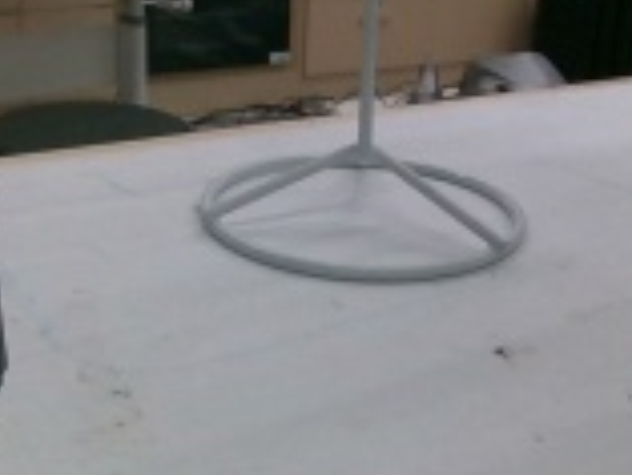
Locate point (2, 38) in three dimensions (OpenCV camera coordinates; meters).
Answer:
(-0.680, -0.432, 1.863)

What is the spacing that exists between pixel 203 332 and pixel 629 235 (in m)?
0.193

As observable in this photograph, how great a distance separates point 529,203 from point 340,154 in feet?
0.290

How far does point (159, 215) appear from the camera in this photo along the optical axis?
36.3 cm

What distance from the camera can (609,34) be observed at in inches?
60.26

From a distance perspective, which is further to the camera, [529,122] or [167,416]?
[529,122]

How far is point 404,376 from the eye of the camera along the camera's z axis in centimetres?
25.7

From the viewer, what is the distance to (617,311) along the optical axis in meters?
0.302

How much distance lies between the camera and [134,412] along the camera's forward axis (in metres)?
0.234

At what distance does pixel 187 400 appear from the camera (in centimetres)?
24.1

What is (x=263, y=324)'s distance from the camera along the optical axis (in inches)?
11.11

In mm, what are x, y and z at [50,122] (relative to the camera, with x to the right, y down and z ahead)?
(-389, -169, 1273)

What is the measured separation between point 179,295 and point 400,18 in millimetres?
3009

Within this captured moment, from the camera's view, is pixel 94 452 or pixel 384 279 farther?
pixel 384 279

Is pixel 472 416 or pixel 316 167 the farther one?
pixel 316 167

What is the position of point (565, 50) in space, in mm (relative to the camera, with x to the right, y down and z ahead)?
(988, -742, 3415)

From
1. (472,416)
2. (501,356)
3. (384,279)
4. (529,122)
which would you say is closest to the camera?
(472,416)

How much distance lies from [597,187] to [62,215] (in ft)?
0.822

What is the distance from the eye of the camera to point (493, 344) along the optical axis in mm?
276

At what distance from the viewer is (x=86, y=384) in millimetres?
245

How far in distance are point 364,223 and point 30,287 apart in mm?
138

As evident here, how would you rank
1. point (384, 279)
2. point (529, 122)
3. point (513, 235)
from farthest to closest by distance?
point (529, 122) > point (513, 235) > point (384, 279)

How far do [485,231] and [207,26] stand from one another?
2592 mm
